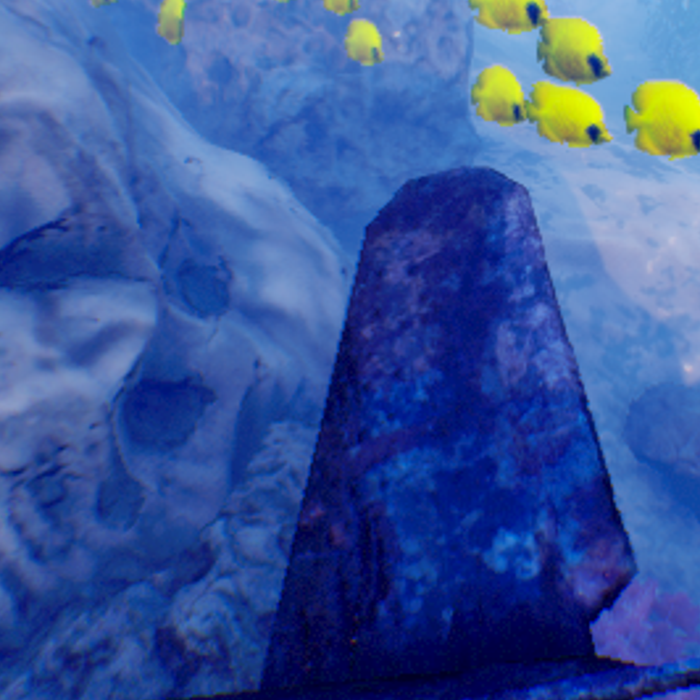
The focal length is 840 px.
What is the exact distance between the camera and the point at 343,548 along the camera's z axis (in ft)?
13.5

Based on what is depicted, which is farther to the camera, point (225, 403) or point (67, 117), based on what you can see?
point (225, 403)

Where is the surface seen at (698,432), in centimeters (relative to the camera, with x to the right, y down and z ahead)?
(414, 99, 970)

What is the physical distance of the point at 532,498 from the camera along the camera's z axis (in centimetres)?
377

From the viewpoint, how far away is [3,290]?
6.84 m

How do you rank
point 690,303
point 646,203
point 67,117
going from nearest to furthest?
point 67,117 < point 690,303 < point 646,203

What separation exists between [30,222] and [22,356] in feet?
3.46

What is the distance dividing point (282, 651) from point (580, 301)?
855 cm

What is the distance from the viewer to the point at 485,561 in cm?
378

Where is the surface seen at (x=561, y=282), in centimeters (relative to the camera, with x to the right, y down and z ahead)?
(303, -96, 1170)

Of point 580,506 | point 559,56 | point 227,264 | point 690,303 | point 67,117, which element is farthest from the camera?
point 690,303

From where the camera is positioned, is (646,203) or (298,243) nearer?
(298,243)

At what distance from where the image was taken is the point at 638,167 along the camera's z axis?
13.3 m

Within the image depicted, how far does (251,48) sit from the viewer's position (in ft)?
38.0

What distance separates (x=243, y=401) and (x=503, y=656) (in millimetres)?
4774

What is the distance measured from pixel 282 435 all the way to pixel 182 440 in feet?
3.01

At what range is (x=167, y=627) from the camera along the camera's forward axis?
5558mm

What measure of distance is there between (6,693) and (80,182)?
132 inches

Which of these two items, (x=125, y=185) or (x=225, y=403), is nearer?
(x=125, y=185)

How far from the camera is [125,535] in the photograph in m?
7.05

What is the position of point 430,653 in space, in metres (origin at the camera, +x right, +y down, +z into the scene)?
(0.38, 1.20, 3.76)

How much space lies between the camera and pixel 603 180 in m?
12.8

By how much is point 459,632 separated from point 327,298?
19.8 ft
